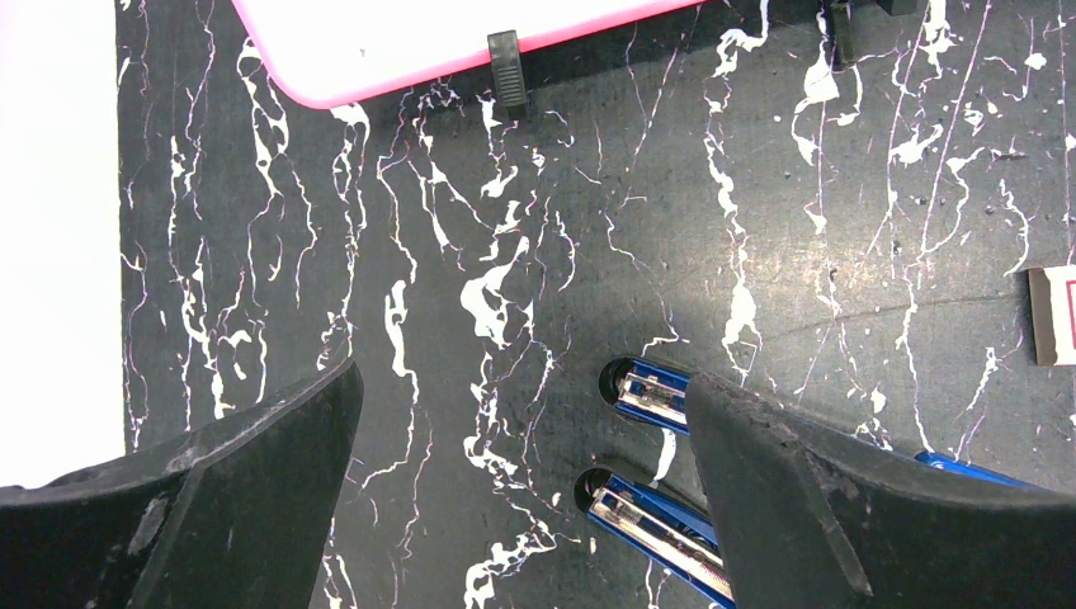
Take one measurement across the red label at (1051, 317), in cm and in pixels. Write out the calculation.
Real size ≈ 3.8 cm
Endpoints: (1051, 268), (1051, 366)
Apparent size = 366 − 268 = 98 px
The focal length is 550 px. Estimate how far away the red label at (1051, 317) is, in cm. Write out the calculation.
Depth = focal length × real size ÷ apparent size = 550 × 3.8 ÷ 98 = 21.3 cm
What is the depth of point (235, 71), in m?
0.335
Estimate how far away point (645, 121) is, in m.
0.266
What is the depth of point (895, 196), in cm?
23.6
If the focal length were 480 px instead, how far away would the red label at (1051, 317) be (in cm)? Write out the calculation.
Depth = focal length × real size ÷ apparent size = 480 × 3.8 ÷ 98 = 18.6 cm
